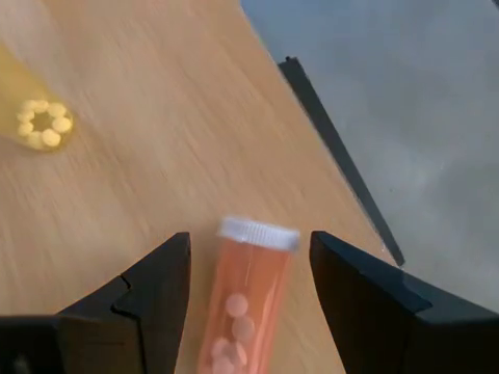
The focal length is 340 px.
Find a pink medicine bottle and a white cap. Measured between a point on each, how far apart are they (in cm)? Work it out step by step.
Pink medicine bottle: at (260, 244), depth ≈ 11.4 cm
White cap: at (243, 230), depth ≈ 11.7 cm
Difference across the image ≈ 0.7 cm
Depth difference = 11.7 - 11.4 = 0.3 cm
Total distance = sqrt(difference across the image^2 + depth difference^2) = sqrt(0.7^2 + 0.3^2) = 0.8 cm
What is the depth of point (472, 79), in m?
0.913
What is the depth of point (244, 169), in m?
0.133
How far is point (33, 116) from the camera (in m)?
0.123
